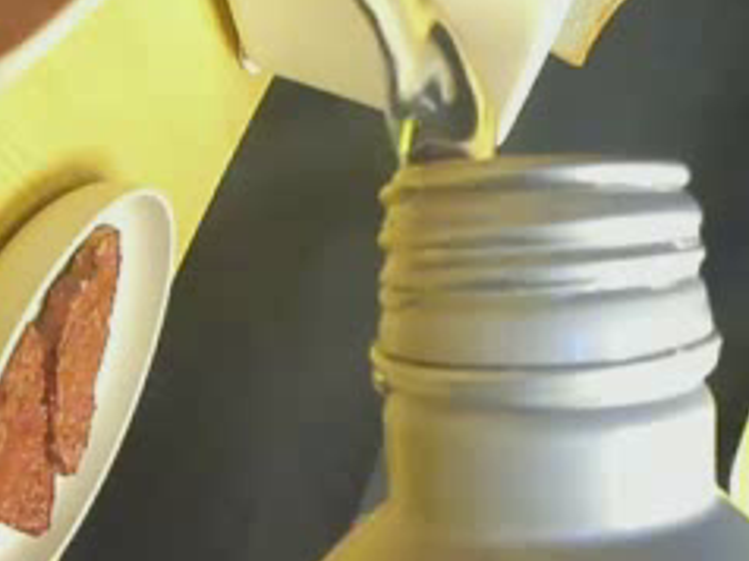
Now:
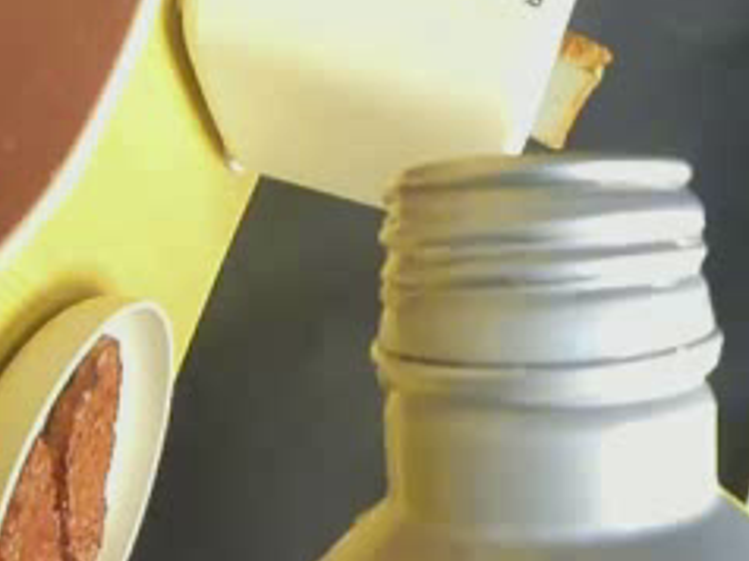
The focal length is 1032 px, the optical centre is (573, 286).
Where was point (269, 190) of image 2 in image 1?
[282, 90]
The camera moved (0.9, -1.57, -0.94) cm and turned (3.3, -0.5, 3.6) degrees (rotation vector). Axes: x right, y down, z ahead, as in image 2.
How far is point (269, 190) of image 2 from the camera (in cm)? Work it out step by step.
In image 1: (282, 90)
Lens distortion: too large to triangulate
Depth by eye ≈ 68.5 cm
